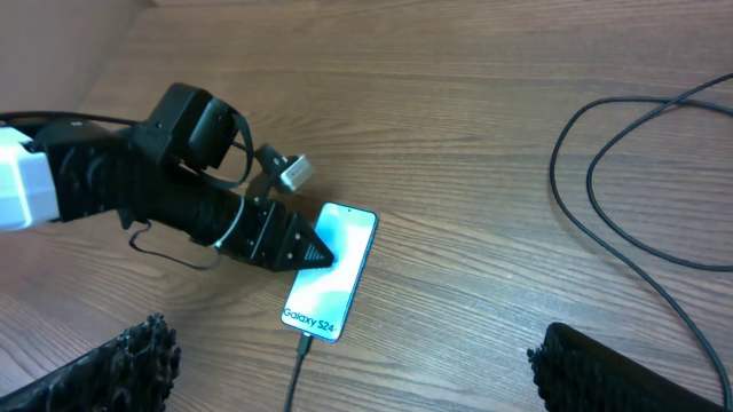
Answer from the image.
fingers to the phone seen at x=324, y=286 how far My estimate: 35.6 centimetres.
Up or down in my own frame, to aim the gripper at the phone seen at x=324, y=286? You'd move down.
